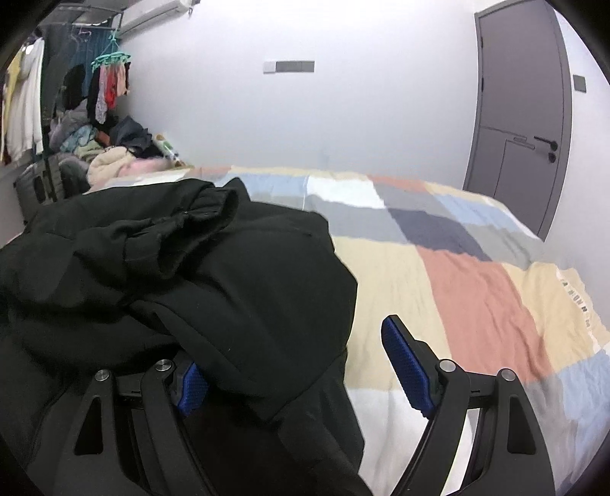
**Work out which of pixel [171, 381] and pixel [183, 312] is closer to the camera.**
It looks like pixel [171, 381] is nearer.

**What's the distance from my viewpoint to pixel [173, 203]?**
Depth: 14 centimetres.

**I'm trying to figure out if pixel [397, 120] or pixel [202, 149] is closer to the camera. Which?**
It looks like pixel [397, 120] is nearer.

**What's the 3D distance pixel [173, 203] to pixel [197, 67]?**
About 183 centimetres.

